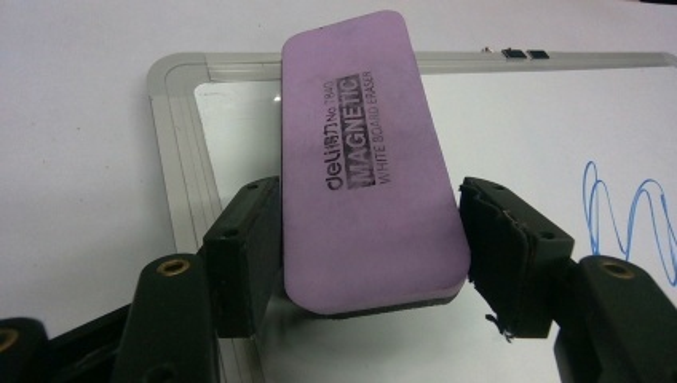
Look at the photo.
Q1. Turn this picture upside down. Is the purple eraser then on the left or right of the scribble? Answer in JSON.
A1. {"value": "right"}

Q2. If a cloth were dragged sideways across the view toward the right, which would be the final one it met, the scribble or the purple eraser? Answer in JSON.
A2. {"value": "the scribble"}

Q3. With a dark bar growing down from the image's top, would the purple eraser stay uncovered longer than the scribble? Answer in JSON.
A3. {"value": "yes"}

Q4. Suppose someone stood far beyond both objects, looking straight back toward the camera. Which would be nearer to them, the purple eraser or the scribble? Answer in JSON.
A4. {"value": "the scribble"}

